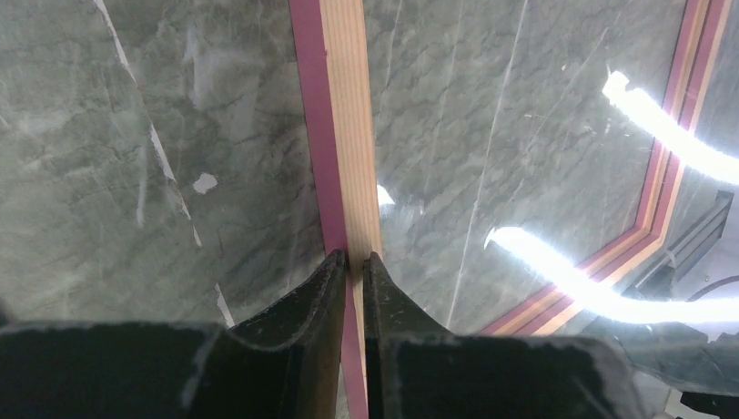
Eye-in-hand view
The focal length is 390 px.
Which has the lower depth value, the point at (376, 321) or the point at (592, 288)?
the point at (376, 321)
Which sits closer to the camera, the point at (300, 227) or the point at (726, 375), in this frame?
the point at (300, 227)
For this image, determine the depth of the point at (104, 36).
about 4.0 inches
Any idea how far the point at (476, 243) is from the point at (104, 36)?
about 7.5 inches
